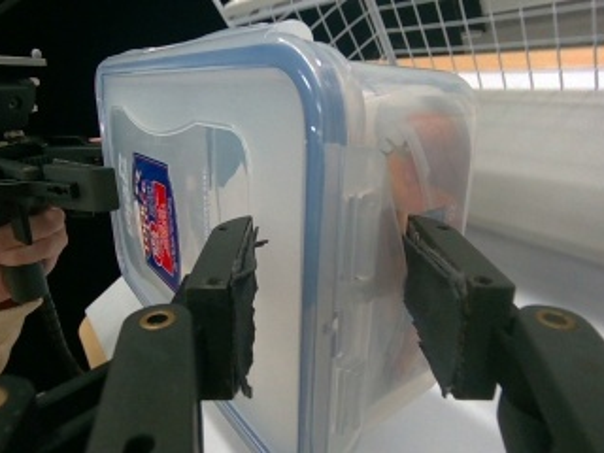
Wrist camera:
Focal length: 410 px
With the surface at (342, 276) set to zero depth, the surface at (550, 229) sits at 18.4 cm.
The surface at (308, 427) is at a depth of 9.7 cm.
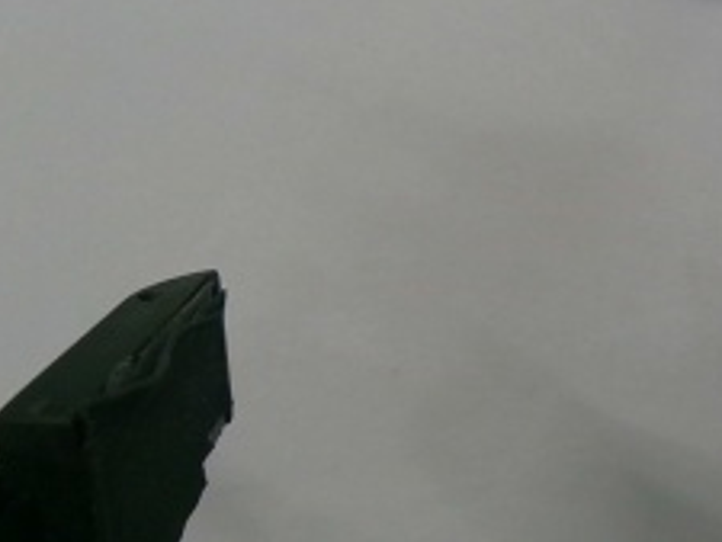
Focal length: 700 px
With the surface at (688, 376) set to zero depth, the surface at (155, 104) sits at 6.1 cm.
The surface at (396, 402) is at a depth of 14.0 cm.
